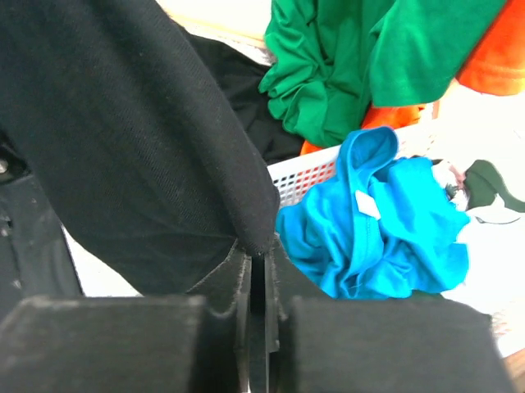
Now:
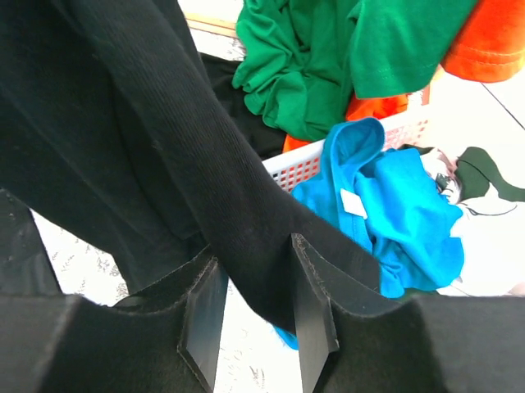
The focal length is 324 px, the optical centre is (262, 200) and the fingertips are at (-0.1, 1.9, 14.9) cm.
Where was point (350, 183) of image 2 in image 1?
[365, 186]
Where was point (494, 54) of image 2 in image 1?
[506, 69]
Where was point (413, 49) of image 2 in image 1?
[430, 62]
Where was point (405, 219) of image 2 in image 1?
[415, 222]
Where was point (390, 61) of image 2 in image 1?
[407, 73]
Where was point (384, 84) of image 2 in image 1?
[401, 94]
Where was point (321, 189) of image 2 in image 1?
[336, 190]
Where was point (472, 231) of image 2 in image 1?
[478, 238]
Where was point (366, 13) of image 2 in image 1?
[388, 28]
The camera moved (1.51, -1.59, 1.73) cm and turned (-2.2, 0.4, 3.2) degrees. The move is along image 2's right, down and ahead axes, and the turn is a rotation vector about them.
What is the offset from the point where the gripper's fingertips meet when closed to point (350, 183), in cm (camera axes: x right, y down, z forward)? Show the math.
In image 1: (365, 186)
Lens distortion: small
Without the rotation = (365, 186) rotated by (2.2, -0.4, -3.2) degrees = (362, 168)
Shift in y = 168 - 183 = -15 px
Pixels from centre = 168 - 200 = -32 px
Depth = (focal length · move down - pixels from centre · move ahead) / shift = (324 · (-1.59) - (-32) · 1.73) / (-15) = (-515.16 - (-55.36)) / (-15) = -459.8 / (-15) = 30.7 cm
Right of the camera = (x - centre x) · depth / focal length = (350 - 262) · 30.7 / 324 = 8.3 cm
Down from the camera = (y - centre y) · depth / focal length = (183 - 200) · 30.7 / 324 = -1.6 cm
Offset = (right, down, depth) - fingertips = (8.3, -1.6, 30.7) - (-0.1, 1.9, 14.9) = (8.4, -3.5, 15.8) cm
If I closed now, would that point be between the fingertips? no
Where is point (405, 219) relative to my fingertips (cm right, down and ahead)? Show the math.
In image 1: (415, 222)
Lens distortion: small
Without the rotation = (415, 222) rotated by (2.2, -0.4, -3.2) degrees = (413, 201)
Shift in y = 201 - 219 = -18 px
Pixels from centre = 201 - 200 = 1 px
Depth = (focal length · move down - pixels from centre · move ahead) / shift = (324 · (-1.59) - 1 · 1.73) / (-18) = (-515.16 - 1.73) / (-18) = -516.89 / (-18) = 28.7 cm
Right of the camera ≈ 12.8 cm
Down from the camera ≈ 1.8 cm
Offset = (right, down, depth) - fingertips = (12.8, 1.8, 28.7) - (-0.1, 1.9, 14.9) = (12.9, -0.1, 13.8) cm
If I closed now, would that point be between the fingertips? no
